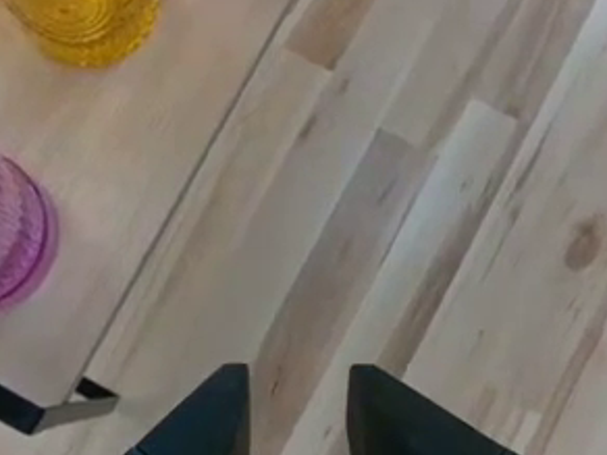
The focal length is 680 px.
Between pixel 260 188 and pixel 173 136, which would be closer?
pixel 173 136

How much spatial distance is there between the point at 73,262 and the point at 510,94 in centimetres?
32.0

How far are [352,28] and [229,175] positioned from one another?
0.132m

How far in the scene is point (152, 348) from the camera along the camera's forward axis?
0.411 m

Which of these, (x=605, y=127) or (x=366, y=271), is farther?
(x=605, y=127)

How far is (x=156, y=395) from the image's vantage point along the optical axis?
1.329ft

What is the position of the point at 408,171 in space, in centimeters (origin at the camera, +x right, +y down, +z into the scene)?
(6.7, -3.6, 45.1)

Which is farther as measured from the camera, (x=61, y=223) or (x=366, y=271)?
(x=366, y=271)

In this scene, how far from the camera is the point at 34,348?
26.5 centimetres

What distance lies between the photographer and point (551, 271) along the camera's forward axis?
445mm

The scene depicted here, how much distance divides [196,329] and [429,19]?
10.24 inches

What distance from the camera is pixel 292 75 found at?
1.499ft

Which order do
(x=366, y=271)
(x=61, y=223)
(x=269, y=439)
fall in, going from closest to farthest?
(x=61, y=223), (x=269, y=439), (x=366, y=271)

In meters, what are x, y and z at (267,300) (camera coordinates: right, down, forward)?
(-0.024, 0.046, 0.424)

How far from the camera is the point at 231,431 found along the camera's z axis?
7.8 cm

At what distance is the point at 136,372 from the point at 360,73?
0.245 m

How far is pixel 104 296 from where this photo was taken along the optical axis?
10.72 inches

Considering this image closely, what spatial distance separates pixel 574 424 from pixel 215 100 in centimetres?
30.3

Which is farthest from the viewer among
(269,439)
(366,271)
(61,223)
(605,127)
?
(605,127)

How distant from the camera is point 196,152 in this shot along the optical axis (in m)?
0.289

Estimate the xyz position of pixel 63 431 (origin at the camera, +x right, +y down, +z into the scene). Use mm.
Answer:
(-148, 125, 395)

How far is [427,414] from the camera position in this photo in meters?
0.086

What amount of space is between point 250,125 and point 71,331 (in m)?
0.218
